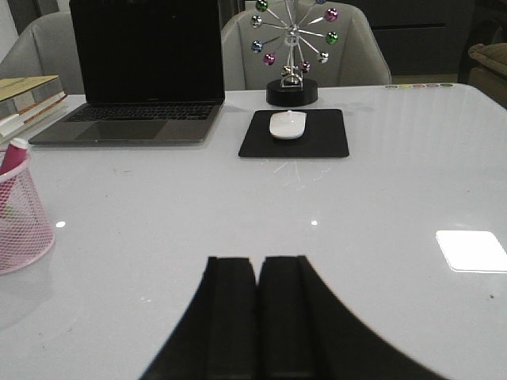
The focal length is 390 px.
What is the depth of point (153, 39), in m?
0.777
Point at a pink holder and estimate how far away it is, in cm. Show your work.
Position in the image: (27, 235)
Edges: (27, 153), (27, 264)
Span in pixels = 264 − 153 = 111 px
Physical span ≈ 11.0 cm
Distance from the camera = focal length × physical span ÷ span in pixels = 390 × 11.0 ÷ 111 = 38.6 cm
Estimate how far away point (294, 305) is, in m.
0.093
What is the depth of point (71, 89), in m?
1.196
